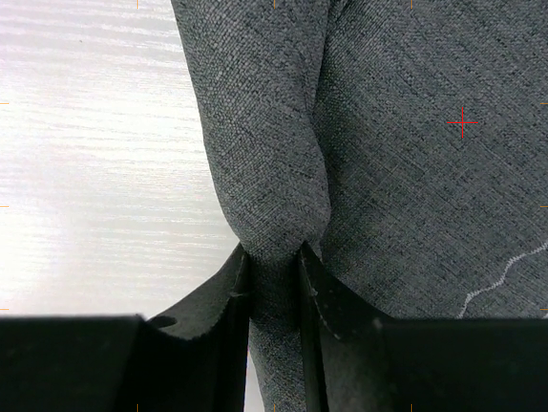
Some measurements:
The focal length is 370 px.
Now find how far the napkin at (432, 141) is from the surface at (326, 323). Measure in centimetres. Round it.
9 centimetres
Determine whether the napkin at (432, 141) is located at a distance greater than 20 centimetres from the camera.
No
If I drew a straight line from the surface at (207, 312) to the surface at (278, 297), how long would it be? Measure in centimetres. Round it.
6 centimetres
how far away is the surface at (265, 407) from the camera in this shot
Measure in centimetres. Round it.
16 centimetres
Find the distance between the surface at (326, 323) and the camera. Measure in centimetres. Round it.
8 centimetres
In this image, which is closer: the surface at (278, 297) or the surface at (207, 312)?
The surface at (207, 312)
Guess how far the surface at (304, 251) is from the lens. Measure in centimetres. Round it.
13 centimetres
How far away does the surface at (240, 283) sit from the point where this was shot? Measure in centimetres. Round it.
11 centimetres
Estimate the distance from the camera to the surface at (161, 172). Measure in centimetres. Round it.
15 centimetres
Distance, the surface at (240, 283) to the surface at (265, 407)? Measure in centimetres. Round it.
8 centimetres
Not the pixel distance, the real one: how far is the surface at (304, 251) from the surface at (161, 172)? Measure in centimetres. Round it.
7 centimetres
